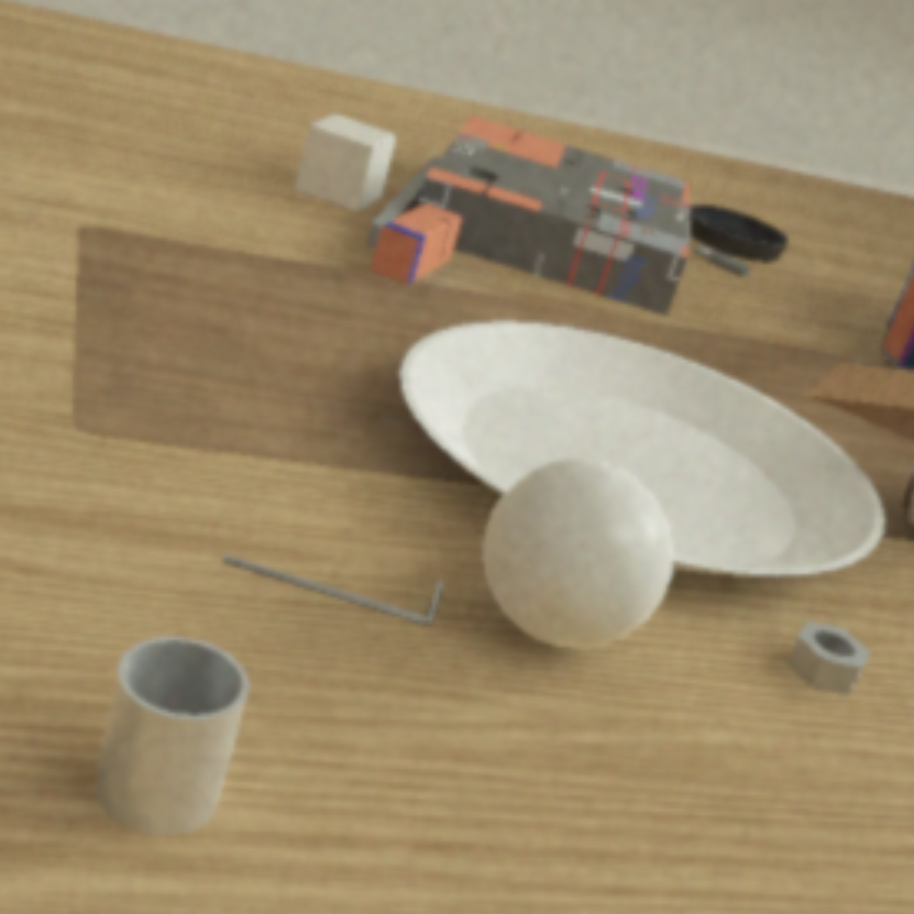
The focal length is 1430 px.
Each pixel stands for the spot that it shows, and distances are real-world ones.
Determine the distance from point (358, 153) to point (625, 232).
6.9 inches.

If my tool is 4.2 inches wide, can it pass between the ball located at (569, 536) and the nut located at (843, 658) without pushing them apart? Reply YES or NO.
NO.

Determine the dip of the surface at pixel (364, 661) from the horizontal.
0°.

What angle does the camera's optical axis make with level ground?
26°.

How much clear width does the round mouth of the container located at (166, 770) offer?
1.3 inches.

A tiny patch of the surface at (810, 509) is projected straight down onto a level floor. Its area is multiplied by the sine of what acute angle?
60°.

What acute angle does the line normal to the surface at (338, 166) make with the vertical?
90°.

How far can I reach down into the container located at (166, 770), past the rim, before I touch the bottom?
1.3 inches.

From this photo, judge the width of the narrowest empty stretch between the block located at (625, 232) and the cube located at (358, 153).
1.3 inches.

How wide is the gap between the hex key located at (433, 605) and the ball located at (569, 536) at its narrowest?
0.8 inches.

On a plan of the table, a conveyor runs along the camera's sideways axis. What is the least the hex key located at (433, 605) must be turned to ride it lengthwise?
8°.

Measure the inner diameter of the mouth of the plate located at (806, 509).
8.7 inches.

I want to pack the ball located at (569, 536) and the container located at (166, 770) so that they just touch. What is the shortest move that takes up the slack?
5.0 inches.

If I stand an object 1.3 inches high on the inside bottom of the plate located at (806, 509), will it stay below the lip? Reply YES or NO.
NO.

